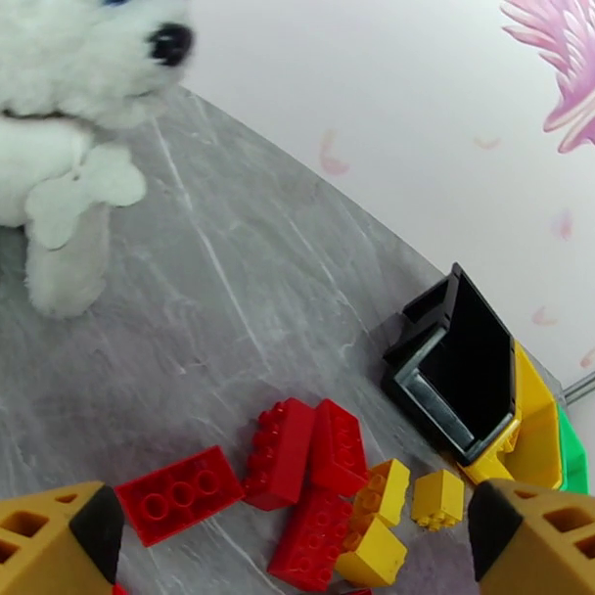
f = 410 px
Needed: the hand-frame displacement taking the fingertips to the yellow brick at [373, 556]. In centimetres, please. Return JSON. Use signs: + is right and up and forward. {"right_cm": 4.4, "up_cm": -14.8, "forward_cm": 6.1}
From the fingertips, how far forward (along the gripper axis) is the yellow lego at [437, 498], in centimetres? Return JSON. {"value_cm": 12.4}
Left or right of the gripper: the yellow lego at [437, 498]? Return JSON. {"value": "right"}
